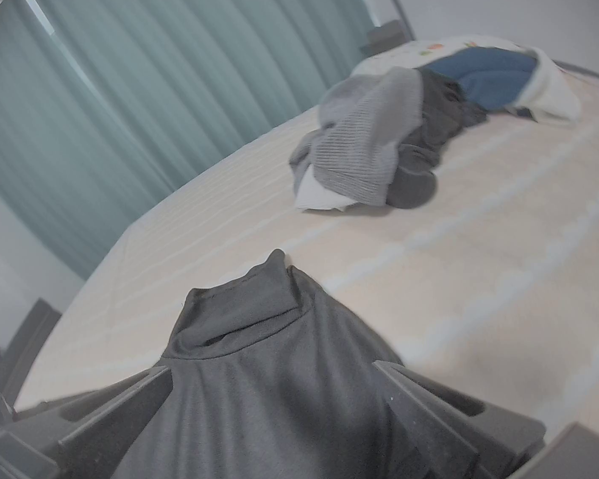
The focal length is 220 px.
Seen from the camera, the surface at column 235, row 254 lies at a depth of 11 in.
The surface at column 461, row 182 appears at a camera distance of 8 in.
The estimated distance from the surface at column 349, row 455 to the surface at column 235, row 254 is 10 in.
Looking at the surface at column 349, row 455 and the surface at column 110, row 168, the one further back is the surface at column 110, row 168.
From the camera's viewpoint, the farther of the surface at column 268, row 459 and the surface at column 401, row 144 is the surface at column 401, row 144.
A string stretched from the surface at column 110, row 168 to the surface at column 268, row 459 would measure 71 in.
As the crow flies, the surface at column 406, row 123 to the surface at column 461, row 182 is 3 in.
